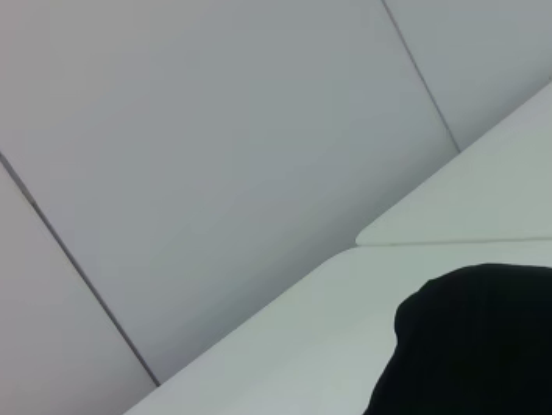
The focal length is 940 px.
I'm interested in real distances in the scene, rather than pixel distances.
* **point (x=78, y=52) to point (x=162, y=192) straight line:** 13.8 centimetres
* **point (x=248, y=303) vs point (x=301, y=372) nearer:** point (x=301, y=372)
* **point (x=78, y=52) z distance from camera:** 83.1 centimetres
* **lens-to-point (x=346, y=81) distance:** 93.1 centimetres
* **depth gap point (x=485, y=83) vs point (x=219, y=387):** 27.0 centimetres
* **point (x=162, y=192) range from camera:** 86.2 centimetres
